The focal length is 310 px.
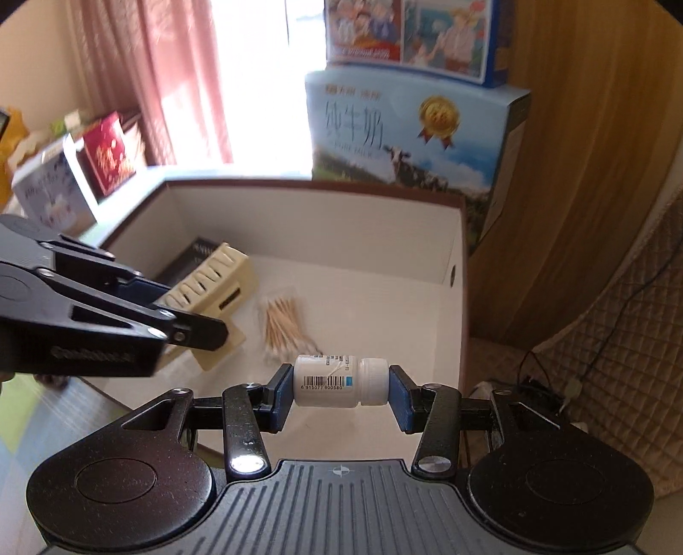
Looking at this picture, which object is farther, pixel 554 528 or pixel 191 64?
pixel 191 64

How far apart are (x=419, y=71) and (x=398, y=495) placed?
385mm

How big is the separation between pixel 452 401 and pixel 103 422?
35.3 cm

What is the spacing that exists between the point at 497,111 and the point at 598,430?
548 mm

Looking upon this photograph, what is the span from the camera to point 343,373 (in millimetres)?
134

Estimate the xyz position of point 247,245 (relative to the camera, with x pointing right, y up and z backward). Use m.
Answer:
(-0.115, 0.063, -0.383)

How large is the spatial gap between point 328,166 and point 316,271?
0.570ft

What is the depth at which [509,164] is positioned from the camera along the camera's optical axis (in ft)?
1.052

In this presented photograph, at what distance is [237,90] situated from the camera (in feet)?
3.980

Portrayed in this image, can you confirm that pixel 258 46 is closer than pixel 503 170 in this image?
No

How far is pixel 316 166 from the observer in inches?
18.04

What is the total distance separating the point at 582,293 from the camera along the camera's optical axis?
1.948ft

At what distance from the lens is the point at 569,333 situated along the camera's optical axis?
0.580 m

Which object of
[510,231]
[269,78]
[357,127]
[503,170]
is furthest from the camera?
[269,78]

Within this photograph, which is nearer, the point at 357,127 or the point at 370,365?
the point at 370,365

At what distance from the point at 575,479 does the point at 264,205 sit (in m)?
0.338

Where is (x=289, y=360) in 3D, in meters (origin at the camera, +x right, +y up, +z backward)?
(-0.047, -0.059, -0.286)

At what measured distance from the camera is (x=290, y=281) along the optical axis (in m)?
0.366

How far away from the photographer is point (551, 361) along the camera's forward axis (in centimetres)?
61.8

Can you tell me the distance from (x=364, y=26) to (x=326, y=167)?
21.8 centimetres

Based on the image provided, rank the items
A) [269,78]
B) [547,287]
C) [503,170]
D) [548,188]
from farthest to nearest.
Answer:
[269,78] > [547,287] > [548,188] > [503,170]

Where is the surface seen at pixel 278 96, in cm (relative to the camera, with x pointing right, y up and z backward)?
(-31.2, 100.1, -135.6)

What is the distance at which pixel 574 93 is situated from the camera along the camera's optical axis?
1.027 ft
